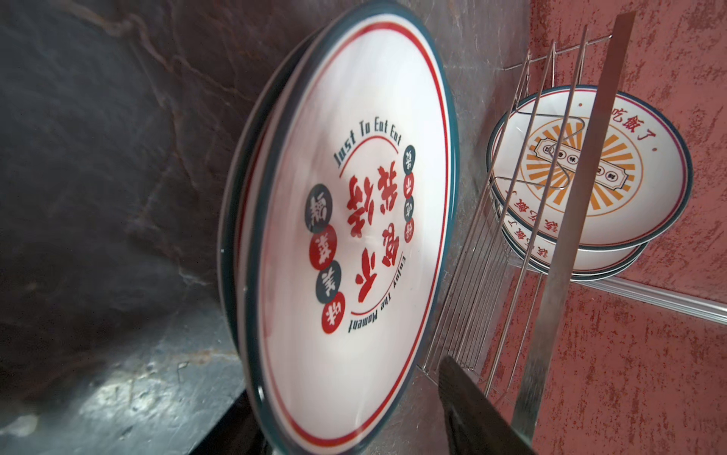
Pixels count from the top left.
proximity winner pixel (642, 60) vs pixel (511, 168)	pixel (511, 168)
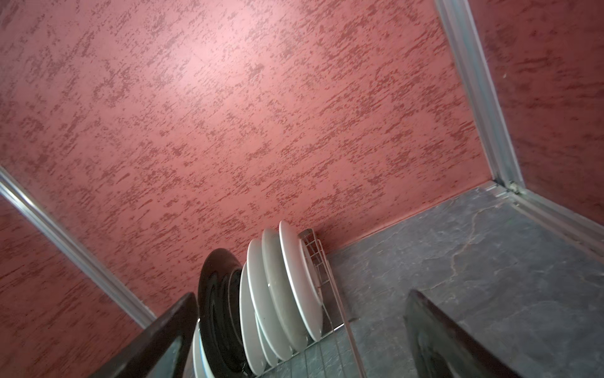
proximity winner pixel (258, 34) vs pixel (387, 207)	pixel (258, 34)
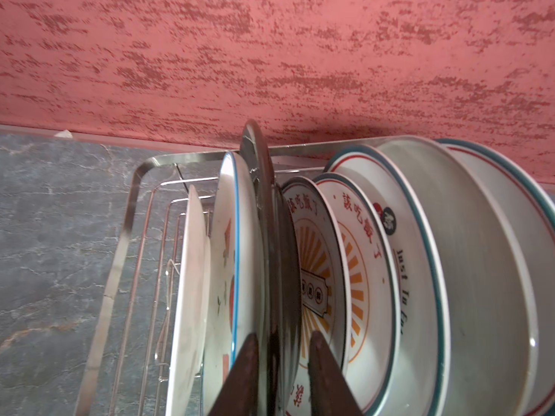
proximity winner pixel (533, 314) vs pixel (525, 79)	pixel (533, 314)
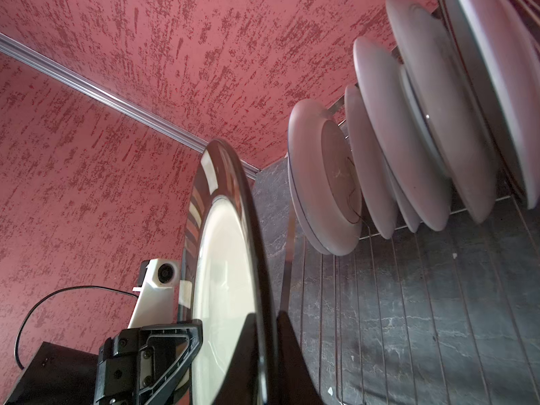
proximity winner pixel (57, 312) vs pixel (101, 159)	pixel (57, 312)
